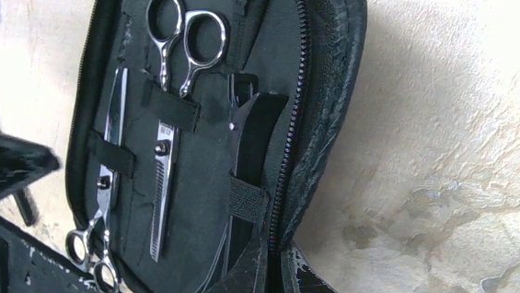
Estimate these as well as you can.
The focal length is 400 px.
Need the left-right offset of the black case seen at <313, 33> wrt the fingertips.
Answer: 1.3 centimetres to the right
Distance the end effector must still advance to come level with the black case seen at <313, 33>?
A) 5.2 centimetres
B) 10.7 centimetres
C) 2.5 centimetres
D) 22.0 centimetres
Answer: A
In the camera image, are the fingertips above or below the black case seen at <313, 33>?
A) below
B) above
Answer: A
